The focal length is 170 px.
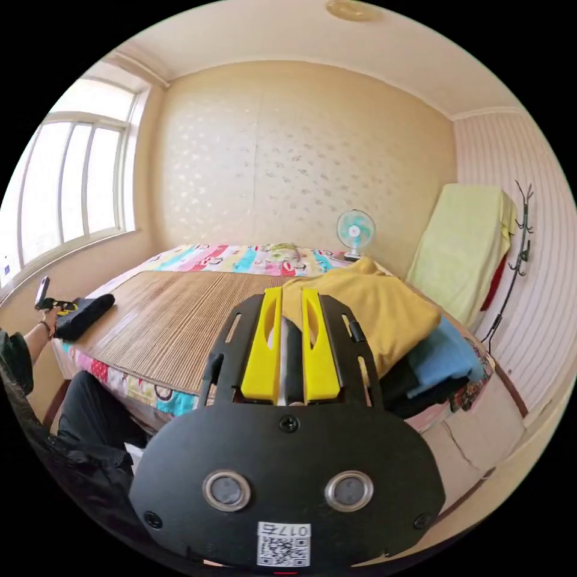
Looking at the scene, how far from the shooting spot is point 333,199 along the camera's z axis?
1.395 metres

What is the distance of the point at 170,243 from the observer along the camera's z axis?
1659mm

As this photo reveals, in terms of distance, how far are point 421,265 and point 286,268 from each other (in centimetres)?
150.2

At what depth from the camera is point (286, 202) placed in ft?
4.726

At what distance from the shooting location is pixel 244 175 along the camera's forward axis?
1.319 metres

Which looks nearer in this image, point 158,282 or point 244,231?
point 158,282

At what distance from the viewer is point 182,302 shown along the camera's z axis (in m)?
0.713

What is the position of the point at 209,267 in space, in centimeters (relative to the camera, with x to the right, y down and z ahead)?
(-56.0, -19.0, 109.7)

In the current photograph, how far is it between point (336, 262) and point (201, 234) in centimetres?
142.4

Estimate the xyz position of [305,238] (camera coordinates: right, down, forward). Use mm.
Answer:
(160, -553, 1592)

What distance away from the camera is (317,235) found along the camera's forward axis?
1572mm

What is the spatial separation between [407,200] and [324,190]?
875 millimetres

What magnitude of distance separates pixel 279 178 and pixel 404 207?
1282 mm

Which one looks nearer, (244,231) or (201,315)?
(201,315)

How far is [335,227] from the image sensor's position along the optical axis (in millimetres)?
1520

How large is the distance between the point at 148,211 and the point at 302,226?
178.1 cm

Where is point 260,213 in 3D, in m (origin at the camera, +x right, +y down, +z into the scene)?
(-0.276, -0.783, 1.495)

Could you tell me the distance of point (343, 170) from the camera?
1252 mm

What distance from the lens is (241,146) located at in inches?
46.24

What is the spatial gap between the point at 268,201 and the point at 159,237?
1404mm

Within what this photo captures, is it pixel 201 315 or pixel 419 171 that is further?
pixel 419 171
